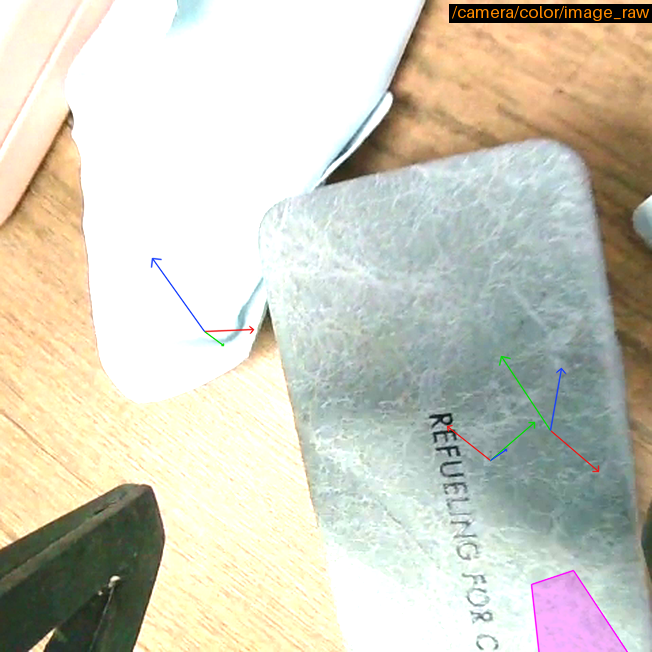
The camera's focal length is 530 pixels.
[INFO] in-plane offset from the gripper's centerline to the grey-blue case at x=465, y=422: 1.2 cm to the right and 1.1 cm up
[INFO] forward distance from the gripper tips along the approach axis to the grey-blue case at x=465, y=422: 1.4 cm
